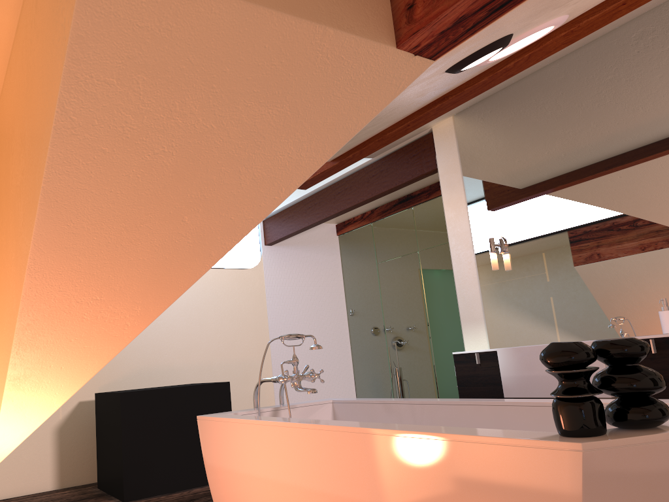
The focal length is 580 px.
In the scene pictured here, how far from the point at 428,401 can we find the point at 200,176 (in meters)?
1.56

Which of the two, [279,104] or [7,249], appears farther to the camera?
[7,249]

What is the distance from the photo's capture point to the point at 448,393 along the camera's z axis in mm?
5578

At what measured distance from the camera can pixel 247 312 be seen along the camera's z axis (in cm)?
620

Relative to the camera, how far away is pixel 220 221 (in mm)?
1566

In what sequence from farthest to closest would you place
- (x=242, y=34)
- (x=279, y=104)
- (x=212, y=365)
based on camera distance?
(x=212, y=365) > (x=279, y=104) > (x=242, y=34)

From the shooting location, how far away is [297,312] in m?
6.55

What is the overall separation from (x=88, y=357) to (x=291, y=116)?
1.04 m

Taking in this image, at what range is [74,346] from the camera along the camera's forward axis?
177cm

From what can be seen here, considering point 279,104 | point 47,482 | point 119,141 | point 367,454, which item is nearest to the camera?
point 119,141

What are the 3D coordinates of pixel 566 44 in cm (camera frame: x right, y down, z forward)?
(95, -94, 236)

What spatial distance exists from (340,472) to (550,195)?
232 centimetres

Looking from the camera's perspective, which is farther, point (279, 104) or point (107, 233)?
point (107, 233)

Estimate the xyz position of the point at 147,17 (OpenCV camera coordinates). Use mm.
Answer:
(-348, -478, 1081)

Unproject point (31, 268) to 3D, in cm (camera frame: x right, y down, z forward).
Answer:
(-76, -1, 145)

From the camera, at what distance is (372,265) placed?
654cm

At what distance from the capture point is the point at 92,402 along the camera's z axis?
204 inches

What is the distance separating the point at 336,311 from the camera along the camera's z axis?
270 inches

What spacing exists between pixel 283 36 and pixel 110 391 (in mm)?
4342

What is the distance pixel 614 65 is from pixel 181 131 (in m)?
2.79

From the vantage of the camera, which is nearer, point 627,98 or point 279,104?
point 279,104

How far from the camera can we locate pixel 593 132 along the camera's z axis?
326 cm

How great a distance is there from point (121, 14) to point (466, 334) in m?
3.35
